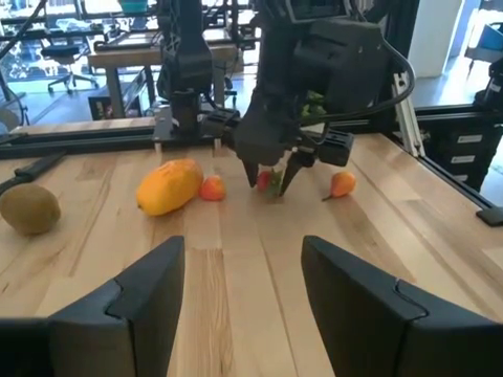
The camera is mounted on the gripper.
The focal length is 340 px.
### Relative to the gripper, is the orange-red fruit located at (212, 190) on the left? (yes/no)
Yes.

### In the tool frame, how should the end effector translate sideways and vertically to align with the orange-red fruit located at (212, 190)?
Left 1.9 cm, then down 9.4 cm.

